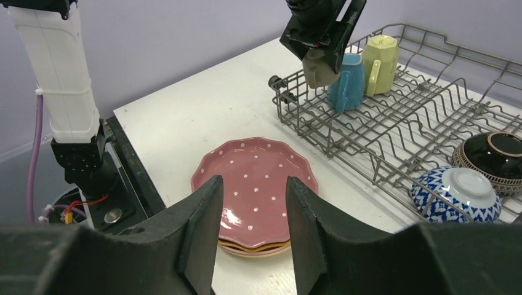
### Which horizontal direction should the blue-white bowl @ x=461, y=185 be moved so that it is in the centre of the image, not off to one side?
left

### Move the dark bowl @ x=488, y=153, not the camera: which way, horizontally, gets it centred in the image?
left

### Would the fingertips stop short of being level with the dark bowl @ x=488, y=153 if the gripper moved 9 centimeters the way it points? (Y/N)
Y

